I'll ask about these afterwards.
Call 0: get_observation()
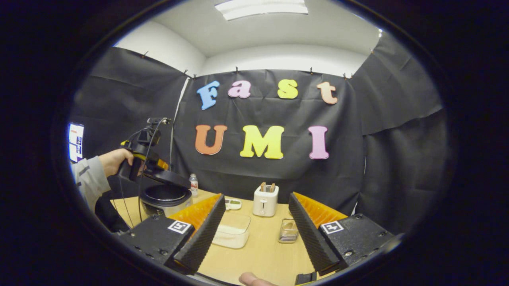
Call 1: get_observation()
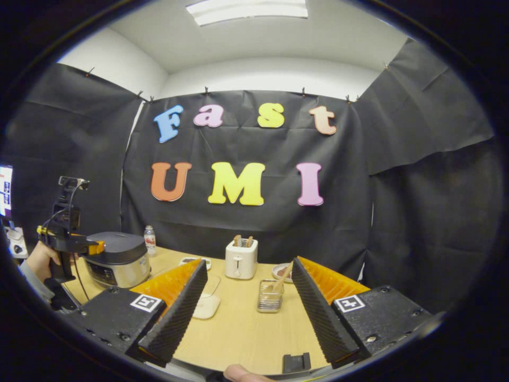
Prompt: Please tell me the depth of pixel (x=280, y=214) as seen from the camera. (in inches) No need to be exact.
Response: That's 41 in.

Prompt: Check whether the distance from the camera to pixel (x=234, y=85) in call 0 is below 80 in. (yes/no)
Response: Yes.

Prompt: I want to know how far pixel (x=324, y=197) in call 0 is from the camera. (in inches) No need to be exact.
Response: Approximately 35 in.

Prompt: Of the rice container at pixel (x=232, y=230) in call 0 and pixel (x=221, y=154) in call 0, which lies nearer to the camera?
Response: The rice container at pixel (x=232, y=230) in call 0 is in front.

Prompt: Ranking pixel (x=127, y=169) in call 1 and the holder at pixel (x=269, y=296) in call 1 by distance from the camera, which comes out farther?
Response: That's pixel (x=127, y=169) in call 1.

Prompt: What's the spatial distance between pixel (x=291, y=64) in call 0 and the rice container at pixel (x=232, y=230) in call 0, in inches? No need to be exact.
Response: Close to 71 in.

